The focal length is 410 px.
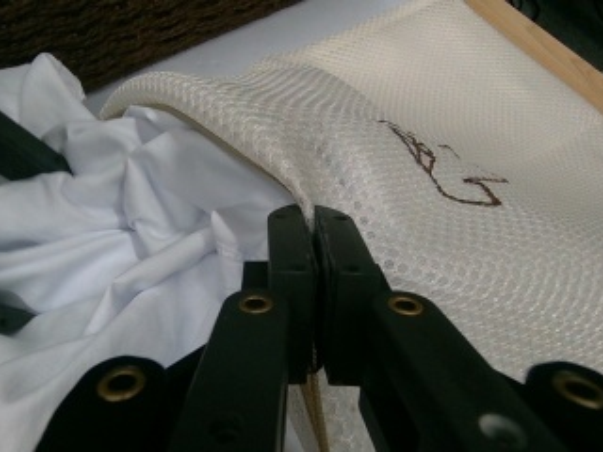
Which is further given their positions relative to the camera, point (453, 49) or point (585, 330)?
point (453, 49)

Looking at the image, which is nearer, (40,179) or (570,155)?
(40,179)

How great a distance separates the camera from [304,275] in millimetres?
80

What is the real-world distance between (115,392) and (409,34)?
1.018 feet

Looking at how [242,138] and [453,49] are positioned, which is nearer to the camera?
[242,138]

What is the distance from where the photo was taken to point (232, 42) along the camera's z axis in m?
0.275

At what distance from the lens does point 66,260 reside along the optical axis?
139 mm

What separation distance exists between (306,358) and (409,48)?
27.3cm

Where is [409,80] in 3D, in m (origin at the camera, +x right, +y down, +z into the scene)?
(0.073, -0.099, 0.284)

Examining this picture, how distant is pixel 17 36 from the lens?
0.186 meters

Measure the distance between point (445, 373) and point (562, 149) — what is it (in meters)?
0.278

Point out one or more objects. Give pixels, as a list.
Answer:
- mesh bag (477,234)

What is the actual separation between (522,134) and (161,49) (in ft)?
0.791

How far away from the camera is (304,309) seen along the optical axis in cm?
8.1

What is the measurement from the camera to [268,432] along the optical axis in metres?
0.048

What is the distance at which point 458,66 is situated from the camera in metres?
0.296

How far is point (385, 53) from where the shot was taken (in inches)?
11.35

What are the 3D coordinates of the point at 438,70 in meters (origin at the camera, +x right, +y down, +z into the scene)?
(0.094, -0.108, 0.291)
